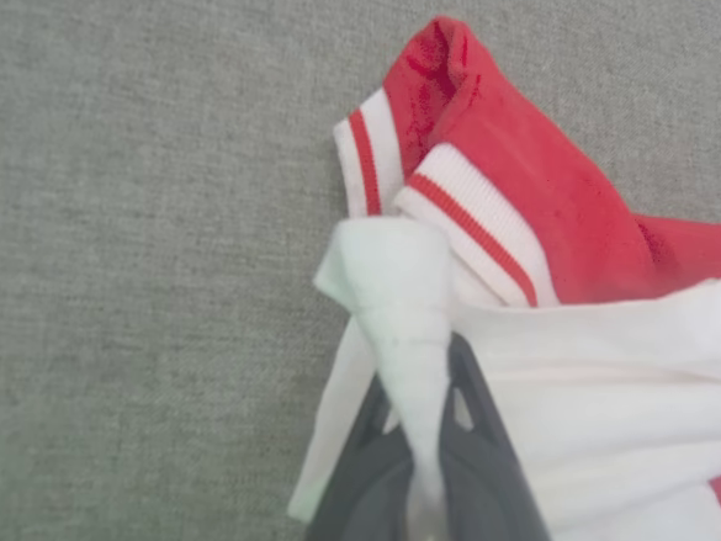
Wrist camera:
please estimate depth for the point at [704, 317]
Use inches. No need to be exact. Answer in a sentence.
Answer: From the viewpoint of this photo, the point at [704, 317] is 5 in away.
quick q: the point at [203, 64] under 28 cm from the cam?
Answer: Yes
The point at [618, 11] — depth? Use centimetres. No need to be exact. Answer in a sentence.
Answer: The depth of the point at [618, 11] is 21 cm.
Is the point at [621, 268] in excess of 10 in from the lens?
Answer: No
